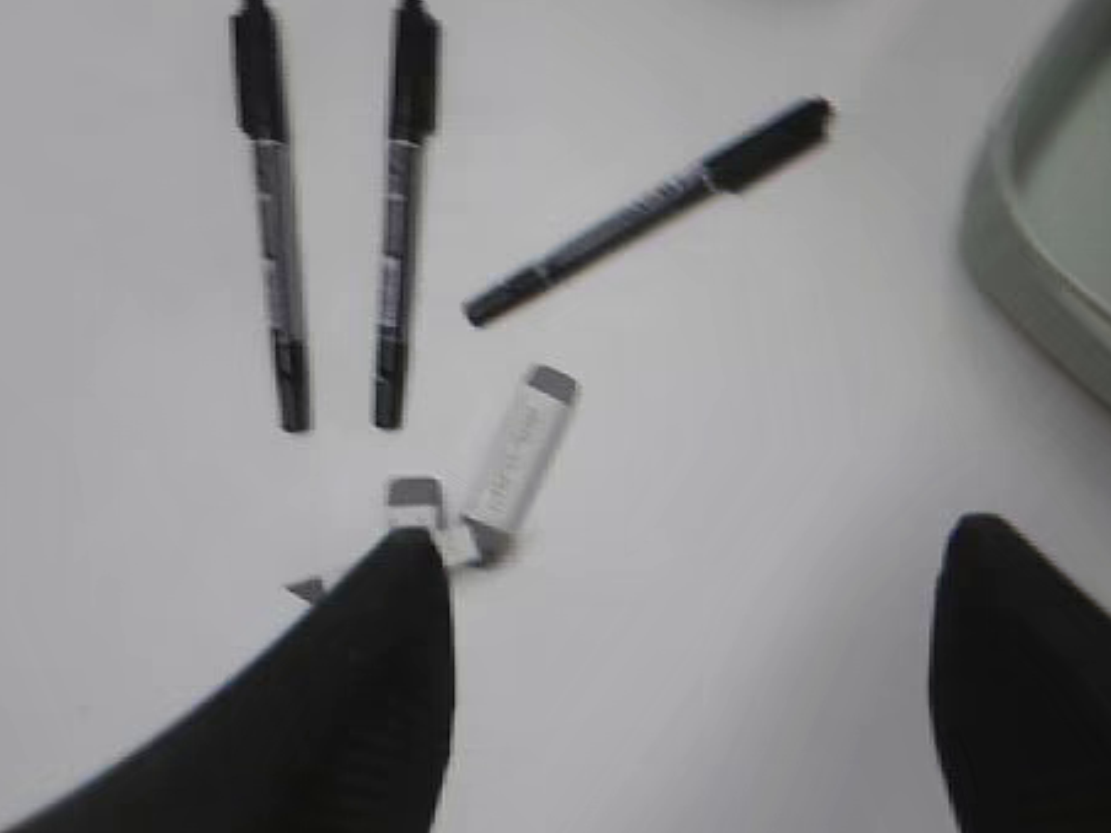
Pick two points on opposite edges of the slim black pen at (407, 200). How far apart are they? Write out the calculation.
Actual size ≈ 13.9 cm
Edge pixels: (395, 429), (418, 2)
Size in the image = √((418 − 395)² + (429 − 2)²) = 428 px
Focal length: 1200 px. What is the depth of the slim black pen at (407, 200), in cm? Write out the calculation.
Distance = focal length × actual size ÷ size in the image = 1200 × 13.9 ÷ 428 = 39.0 cm
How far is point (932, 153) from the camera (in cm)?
40.6
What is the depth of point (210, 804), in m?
0.07
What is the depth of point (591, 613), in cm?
37.9
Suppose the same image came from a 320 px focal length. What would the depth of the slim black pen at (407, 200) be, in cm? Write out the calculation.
Distance = focal length × actual size ÷ size in the image = 320 × 13.9 ÷ 428 = 10.4 cm
